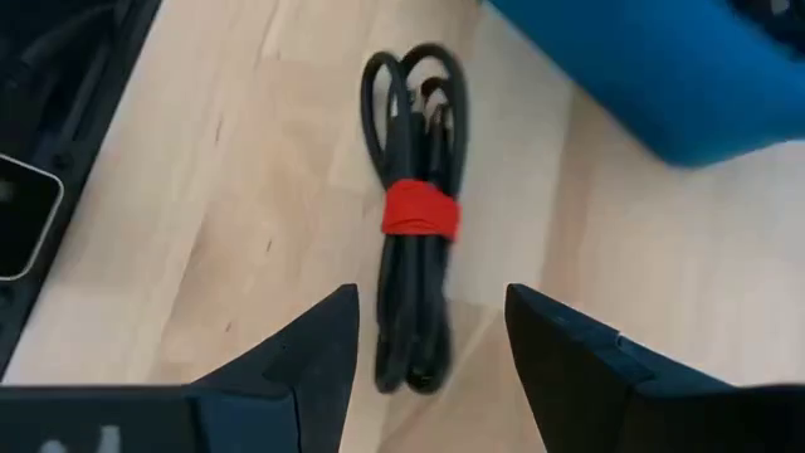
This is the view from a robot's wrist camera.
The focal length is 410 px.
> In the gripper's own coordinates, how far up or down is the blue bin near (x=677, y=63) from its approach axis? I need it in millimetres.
up by 60
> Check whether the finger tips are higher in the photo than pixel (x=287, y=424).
yes
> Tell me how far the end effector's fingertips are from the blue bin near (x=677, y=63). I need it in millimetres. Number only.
103
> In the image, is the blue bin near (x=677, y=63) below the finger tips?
no
